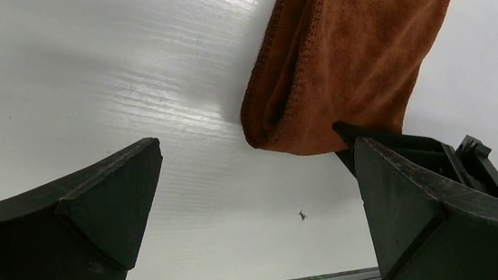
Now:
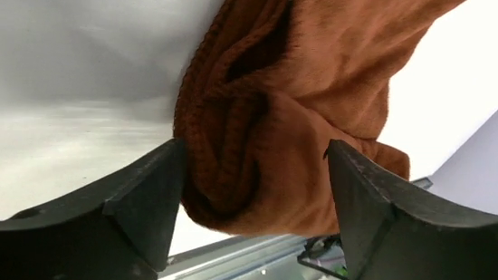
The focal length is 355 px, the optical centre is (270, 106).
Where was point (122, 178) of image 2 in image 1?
on the gripper
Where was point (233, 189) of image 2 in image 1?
moved
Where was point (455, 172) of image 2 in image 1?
out of view
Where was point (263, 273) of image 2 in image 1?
out of view
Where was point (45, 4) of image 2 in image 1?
out of view
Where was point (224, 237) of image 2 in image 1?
out of view
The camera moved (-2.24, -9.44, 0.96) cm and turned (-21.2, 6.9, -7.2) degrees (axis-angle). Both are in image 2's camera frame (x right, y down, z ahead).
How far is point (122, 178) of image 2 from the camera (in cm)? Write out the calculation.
Same point in image 1: it moves with the camera, so can't triangulate
Estimated depth ≈ 9.9 cm
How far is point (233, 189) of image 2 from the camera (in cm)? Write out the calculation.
Same point in image 1: it moved, so can't triangulate
Estimated depth ≈ 16.0 cm
